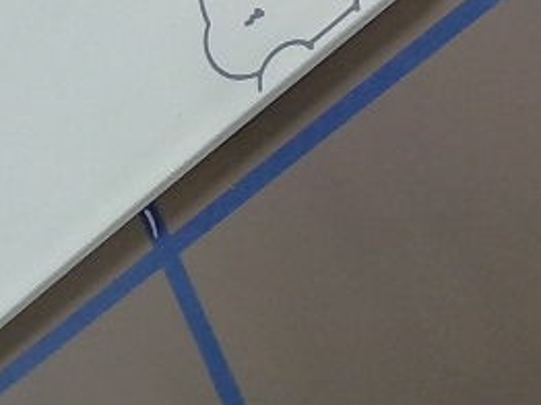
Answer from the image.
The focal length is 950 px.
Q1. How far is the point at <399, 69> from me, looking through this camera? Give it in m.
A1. 0.382

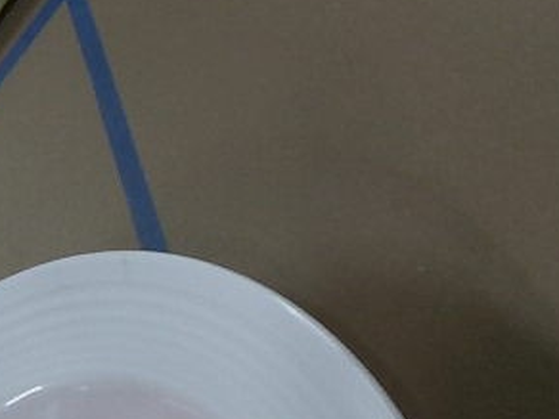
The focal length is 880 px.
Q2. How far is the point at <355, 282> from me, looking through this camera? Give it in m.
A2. 0.215

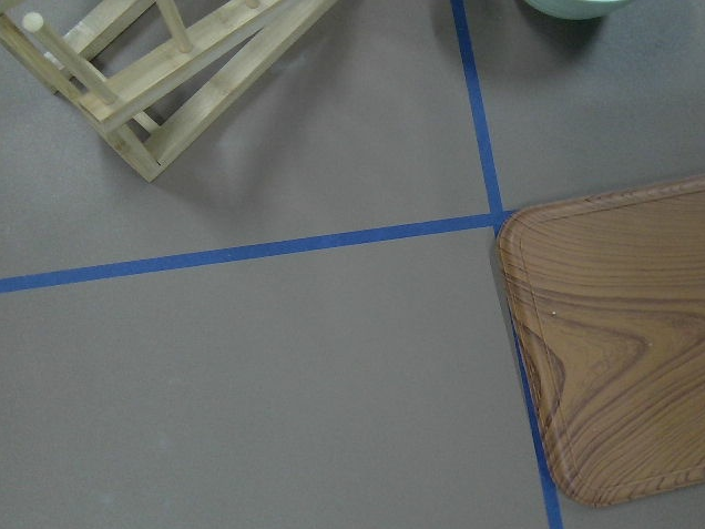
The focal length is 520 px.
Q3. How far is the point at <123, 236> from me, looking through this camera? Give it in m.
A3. 0.378

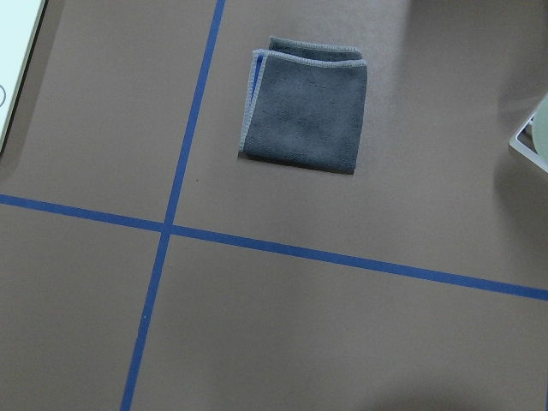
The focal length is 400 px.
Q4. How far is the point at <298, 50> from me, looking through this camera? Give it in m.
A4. 0.433

